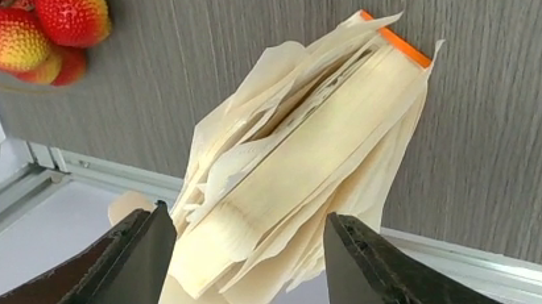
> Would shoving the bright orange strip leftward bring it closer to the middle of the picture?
Yes.
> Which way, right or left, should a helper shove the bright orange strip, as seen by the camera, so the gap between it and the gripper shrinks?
Left.
